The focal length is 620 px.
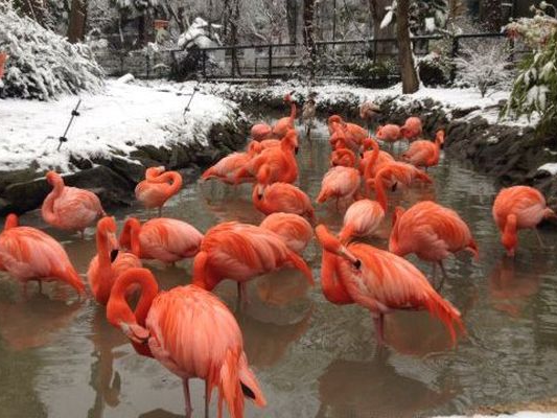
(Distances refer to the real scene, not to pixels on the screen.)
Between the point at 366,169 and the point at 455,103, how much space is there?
7.40 m

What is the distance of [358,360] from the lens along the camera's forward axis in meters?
3.65

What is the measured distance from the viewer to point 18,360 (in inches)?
141

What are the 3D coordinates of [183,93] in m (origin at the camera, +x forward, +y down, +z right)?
(14.96, -2.80, -2.31)

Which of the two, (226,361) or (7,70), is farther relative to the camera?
(7,70)

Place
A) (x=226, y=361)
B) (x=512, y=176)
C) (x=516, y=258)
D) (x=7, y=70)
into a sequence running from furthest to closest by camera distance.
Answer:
(x=7, y=70)
(x=512, y=176)
(x=516, y=258)
(x=226, y=361)

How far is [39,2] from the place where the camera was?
14870mm

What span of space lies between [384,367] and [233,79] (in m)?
23.0

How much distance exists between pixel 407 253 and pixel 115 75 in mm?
26469

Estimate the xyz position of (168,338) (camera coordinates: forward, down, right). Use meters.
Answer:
(2.82, 0.59, -0.50)

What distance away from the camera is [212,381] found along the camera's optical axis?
2.69 metres

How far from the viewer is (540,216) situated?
5557mm

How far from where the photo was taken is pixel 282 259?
4.25 m

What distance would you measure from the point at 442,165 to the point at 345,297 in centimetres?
728

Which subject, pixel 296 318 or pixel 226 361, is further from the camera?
pixel 296 318

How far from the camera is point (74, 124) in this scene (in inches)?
342

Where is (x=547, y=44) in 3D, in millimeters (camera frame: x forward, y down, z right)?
(8333, -2215, 3613)

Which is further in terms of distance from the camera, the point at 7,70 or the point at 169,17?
the point at 169,17

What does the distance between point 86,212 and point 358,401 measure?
3483 mm

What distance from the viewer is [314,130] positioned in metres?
16.4

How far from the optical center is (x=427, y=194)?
821 cm

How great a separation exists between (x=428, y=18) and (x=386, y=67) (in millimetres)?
4244

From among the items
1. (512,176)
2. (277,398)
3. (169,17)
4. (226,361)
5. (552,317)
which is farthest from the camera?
(169,17)
